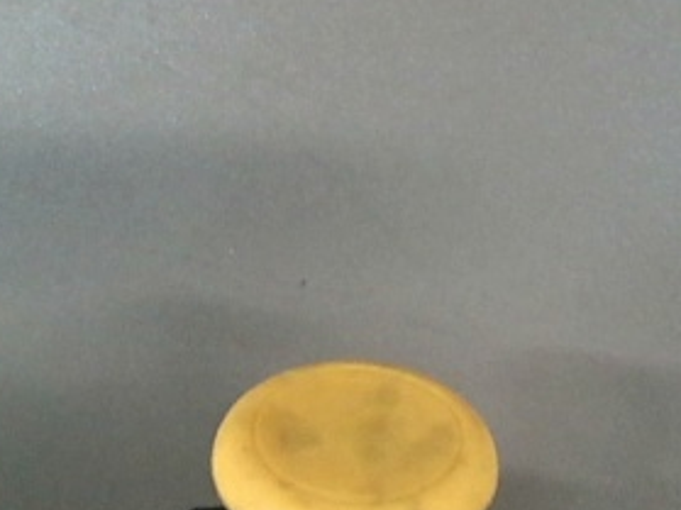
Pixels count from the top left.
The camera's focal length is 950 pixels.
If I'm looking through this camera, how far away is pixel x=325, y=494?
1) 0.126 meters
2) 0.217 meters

1

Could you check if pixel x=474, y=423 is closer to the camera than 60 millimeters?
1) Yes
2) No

2

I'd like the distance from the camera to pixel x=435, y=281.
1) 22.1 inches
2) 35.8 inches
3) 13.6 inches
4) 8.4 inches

4

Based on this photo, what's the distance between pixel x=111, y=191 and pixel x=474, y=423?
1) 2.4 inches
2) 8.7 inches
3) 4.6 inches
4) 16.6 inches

3

